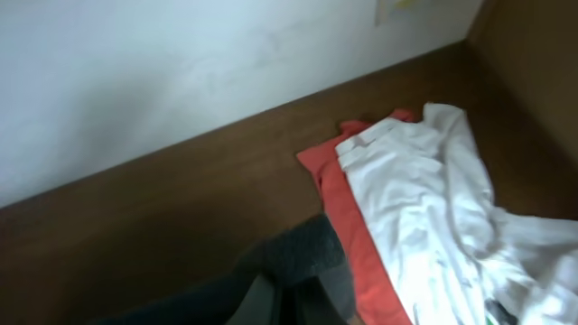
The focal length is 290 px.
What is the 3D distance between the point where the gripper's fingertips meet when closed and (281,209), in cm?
46.5

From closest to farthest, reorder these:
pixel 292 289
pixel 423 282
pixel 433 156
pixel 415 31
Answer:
pixel 292 289, pixel 423 282, pixel 433 156, pixel 415 31

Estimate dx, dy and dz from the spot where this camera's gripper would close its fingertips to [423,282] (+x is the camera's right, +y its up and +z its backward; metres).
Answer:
(0.215, -0.155, -0.363)

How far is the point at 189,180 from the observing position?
2.015ft

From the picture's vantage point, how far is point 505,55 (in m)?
0.569

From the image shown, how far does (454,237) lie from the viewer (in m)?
0.473

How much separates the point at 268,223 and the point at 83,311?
0.378 meters

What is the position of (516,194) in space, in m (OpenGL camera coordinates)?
(0.395, -0.057, -0.499)

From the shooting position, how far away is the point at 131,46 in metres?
0.434

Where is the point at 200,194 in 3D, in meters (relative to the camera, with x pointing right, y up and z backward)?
(-0.176, -0.067, -0.596)

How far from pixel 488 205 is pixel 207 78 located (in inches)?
21.00

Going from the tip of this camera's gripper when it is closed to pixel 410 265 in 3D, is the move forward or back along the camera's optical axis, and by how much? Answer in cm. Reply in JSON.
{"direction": "forward", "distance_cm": 37.4}

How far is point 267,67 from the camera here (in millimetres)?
549

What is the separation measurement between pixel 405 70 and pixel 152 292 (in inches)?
26.69

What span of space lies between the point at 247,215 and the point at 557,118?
0.583 metres

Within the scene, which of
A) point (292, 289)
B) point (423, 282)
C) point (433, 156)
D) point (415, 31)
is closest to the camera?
point (292, 289)

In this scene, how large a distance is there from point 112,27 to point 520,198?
0.693 metres

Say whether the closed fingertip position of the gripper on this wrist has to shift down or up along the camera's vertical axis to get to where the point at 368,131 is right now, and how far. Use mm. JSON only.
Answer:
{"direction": "up", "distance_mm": 90}

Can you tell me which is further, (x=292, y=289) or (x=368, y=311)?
(x=368, y=311)

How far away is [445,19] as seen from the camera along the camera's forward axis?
0.580 metres

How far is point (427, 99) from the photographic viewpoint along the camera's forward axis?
60.3 centimetres

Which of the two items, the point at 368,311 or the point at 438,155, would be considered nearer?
the point at 368,311

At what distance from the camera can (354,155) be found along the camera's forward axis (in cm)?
55.8

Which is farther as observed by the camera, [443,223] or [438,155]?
[438,155]

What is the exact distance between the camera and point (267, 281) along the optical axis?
0.072m

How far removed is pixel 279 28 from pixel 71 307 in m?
0.632

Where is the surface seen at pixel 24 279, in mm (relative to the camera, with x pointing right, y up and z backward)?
(-523, -236, -581)
